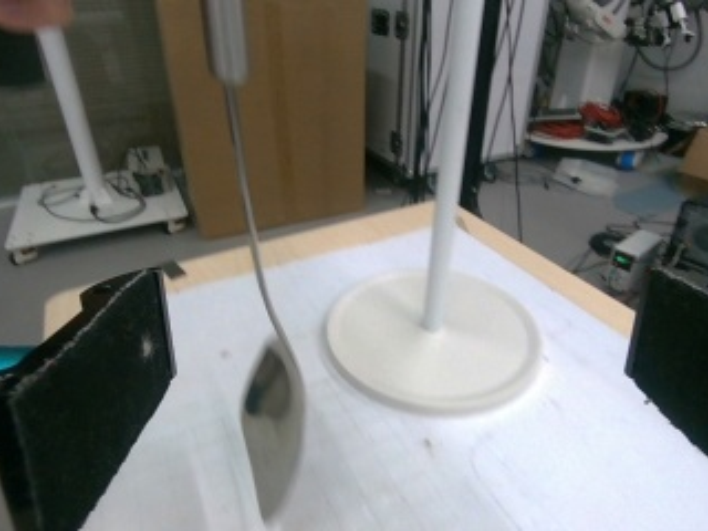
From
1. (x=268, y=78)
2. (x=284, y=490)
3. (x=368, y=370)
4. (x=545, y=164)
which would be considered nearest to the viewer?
(x=284, y=490)

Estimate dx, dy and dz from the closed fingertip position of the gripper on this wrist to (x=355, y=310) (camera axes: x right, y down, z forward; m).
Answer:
(-0.006, 0.039, 0.385)

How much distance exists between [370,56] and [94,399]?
7.954 feet

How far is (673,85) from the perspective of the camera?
285.6cm

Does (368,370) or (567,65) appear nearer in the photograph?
(368,370)

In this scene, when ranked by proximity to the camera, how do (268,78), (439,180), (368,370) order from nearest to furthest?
(439,180), (368,370), (268,78)

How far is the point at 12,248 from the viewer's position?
1733 millimetres

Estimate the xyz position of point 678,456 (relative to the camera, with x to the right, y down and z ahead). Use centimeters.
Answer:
(24.5, 14.5, 36.3)

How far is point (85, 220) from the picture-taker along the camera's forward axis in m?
1.904

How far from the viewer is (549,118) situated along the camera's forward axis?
8.893 ft

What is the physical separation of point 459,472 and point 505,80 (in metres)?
2.216

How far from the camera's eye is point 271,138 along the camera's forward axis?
183.8cm

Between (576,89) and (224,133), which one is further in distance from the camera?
(576,89)

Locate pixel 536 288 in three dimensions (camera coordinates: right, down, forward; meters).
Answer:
(0.209, 0.027, 0.554)

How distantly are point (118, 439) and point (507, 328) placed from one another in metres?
0.441

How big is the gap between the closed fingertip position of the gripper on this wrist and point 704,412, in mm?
62

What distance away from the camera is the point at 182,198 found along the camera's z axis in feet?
7.059

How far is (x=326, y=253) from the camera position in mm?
640

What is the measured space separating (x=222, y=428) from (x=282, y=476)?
70 mm

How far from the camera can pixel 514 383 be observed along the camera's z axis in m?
0.410

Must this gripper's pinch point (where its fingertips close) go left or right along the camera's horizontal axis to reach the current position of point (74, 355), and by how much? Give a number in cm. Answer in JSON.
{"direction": "left", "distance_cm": 4.4}

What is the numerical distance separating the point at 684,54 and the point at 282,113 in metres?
2.468

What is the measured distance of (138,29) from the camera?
81.93 inches

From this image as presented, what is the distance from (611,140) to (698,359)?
2.917m

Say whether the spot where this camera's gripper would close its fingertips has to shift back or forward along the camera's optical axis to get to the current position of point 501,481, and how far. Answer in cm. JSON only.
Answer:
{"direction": "forward", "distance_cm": 23.4}

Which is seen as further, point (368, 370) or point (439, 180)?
point (368, 370)

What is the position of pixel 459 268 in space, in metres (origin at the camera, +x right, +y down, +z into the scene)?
(0.128, 0.004, 0.591)
